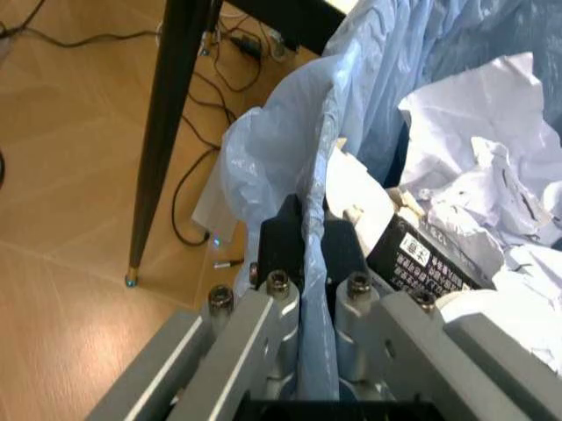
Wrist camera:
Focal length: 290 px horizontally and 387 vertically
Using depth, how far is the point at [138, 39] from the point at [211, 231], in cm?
Approximately 65.8 cm.
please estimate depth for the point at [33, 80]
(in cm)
Close to 88.6 cm.
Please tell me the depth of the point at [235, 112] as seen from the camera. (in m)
1.140 m or so.
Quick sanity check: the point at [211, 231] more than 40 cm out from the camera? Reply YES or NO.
YES.
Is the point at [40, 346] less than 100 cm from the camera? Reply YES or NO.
YES.
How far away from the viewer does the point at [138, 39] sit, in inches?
It's about 42.6 in away.
